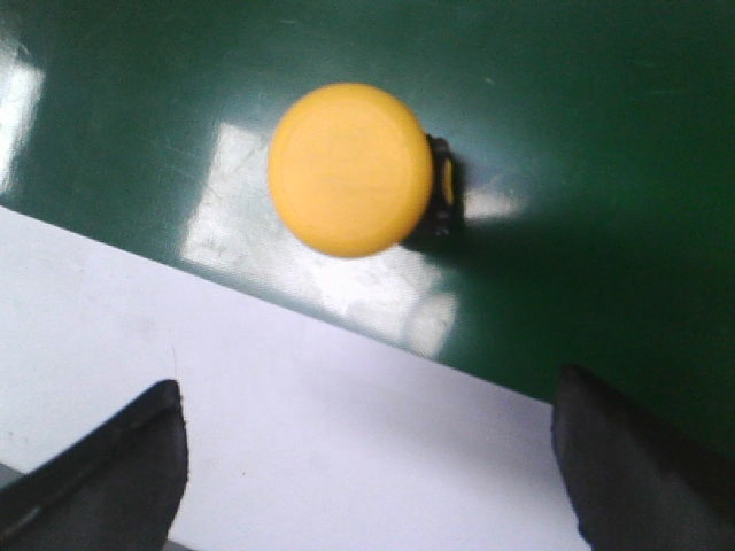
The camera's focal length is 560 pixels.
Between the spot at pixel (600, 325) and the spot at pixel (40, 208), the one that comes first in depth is the spot at pixel (600, 325).
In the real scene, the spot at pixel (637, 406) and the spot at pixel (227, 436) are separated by 24cm, point to point.
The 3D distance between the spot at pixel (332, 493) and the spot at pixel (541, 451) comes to 10cm.
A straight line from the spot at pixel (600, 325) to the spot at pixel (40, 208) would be 21cm long.
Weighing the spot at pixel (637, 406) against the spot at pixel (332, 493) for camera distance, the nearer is the spot at pixel (637, 406).
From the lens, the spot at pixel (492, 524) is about 26cm away.
